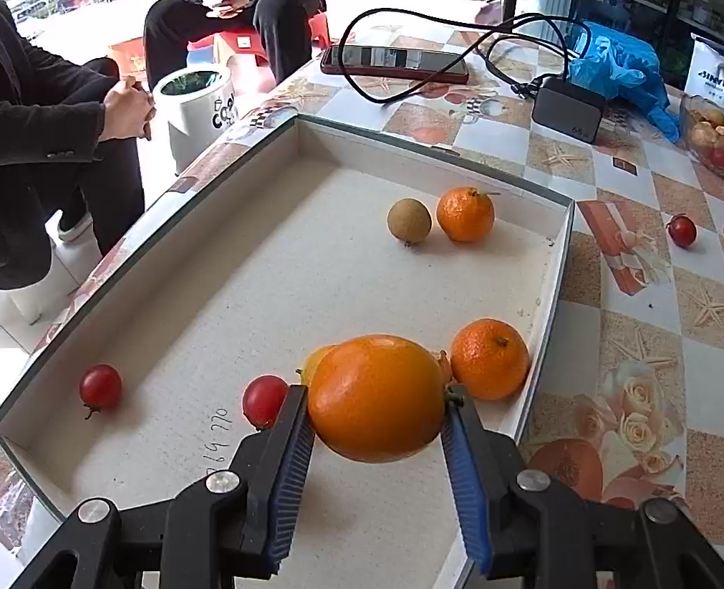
Question: What's the range from the camera to the brown round fruit at pixel (409,220)? No need to be exact.
Answer: 25 cm.

Question: Could you work out the distance between the white tray at pixel (215,301) and the brown round fruit at pixel (409,220)? No need to be exact.
Answer: 12 cm.

Question: What depth does the camera see the spot at pixel (58,422) at? No need to be exact.
Answer: 18 cm.

Question: Guess how far the white tray at pixel (215,301) is from the lens. No need to be exact.
Answer: 24 cm.

Question: Please estimate how far the spot at pixel (208,522) lies from the spot at pixel (558,489). No need to be exact.
Answer: 6 cm.

Question: how much farther is the spot at pixel (421,545) compared to the spot at pixel (558,489)
No need to be exact.
Answer: 9 cm.

Question: please estimate depth for the spot at pixel (166,149)
No need to be exact.
Answer: 129 cm.

Question: Is the spot at pixel (152,49) farther from the camera than the spot at pixel (445,516), or is it the other way around?
Answer: The spot at pixel (152,49).

